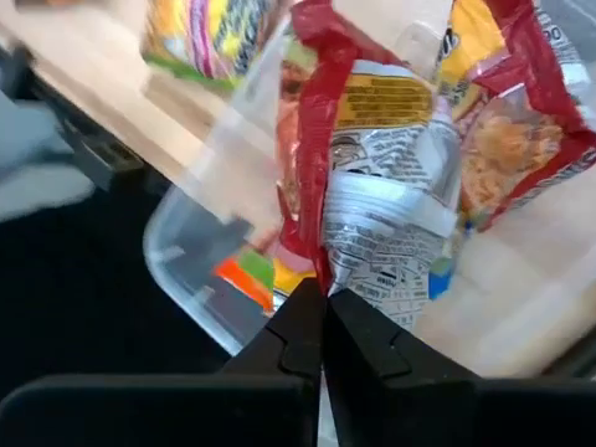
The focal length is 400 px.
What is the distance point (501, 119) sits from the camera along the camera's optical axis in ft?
0.647

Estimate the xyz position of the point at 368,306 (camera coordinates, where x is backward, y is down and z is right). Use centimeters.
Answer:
(-8.7, 1.8, 1.5)

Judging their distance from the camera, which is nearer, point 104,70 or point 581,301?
point 581,301

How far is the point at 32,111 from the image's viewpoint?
17.59 inches

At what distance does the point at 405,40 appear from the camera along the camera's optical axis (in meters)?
0.323

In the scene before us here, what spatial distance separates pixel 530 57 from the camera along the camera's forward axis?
187mm

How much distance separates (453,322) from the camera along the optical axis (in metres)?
0.358

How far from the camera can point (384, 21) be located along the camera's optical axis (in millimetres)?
325

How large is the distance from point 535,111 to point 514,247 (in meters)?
0.172

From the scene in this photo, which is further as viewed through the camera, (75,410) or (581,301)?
(581,301)

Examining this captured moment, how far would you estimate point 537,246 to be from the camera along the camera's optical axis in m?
0.327

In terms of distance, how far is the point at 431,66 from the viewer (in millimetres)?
321

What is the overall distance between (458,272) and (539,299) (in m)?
0.065

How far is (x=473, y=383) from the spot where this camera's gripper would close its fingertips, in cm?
7.3

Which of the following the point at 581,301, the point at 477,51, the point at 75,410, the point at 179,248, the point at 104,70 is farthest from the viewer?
the point at 104,70

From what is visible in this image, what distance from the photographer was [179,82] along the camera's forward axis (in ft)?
1.267

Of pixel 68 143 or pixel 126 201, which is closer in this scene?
pixel 68 143

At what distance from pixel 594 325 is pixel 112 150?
448 mm

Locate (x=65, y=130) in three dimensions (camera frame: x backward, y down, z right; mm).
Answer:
(-399, -93, -235)

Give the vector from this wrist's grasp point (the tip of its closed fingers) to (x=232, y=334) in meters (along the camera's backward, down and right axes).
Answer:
(-0.140, 0.050, -0.047)

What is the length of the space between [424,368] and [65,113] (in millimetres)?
481

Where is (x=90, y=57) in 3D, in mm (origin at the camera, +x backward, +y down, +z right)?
(-409, -171, -215)

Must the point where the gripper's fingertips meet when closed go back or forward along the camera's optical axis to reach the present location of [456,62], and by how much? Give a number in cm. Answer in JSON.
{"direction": "forward", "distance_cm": 9.2}

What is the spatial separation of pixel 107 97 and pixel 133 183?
0.096 metres

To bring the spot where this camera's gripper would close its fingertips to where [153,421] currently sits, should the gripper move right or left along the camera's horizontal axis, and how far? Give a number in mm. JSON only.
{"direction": "left", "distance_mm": 19}

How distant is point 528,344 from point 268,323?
13.46 inches

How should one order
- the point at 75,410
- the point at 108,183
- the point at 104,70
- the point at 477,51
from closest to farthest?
1. the point at 75,410
2. the point at 477,51
3. the point at 108,183
4. the point at 104,70
